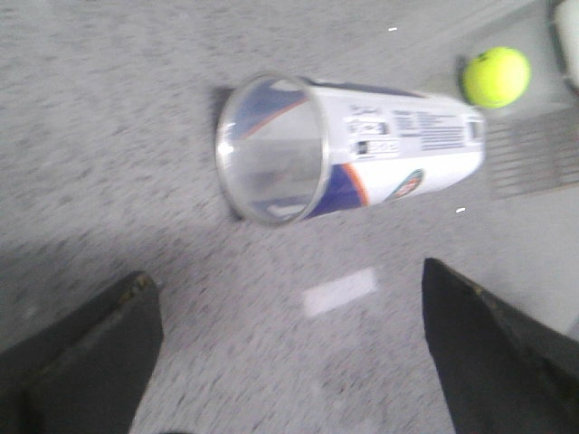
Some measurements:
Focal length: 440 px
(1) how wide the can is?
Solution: 65 mm
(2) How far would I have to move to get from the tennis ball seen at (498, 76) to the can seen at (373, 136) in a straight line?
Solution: 338 mm
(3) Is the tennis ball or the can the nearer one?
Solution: the can
